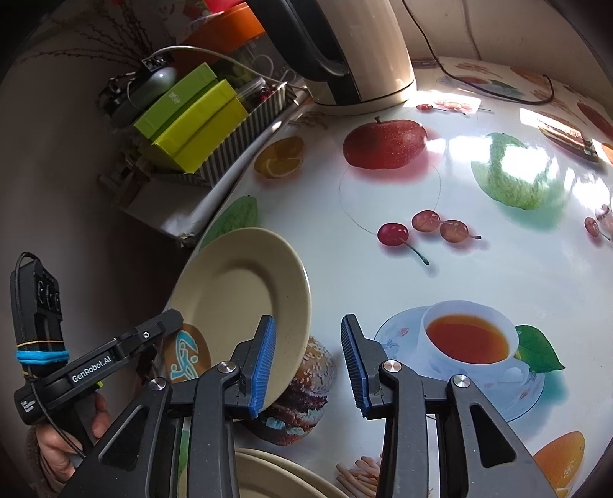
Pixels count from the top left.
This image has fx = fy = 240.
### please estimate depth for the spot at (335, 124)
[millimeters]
237mm.

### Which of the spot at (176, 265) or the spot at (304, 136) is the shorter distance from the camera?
The spot at (304, 136).

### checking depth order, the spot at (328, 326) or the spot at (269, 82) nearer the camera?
The spot at (328, 326).

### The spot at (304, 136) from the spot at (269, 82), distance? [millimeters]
207mm.

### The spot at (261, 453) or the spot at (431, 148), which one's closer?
The spot at (261, 453).

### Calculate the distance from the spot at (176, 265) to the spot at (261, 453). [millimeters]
957mm.

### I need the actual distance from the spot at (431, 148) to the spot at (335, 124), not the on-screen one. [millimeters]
120mm.

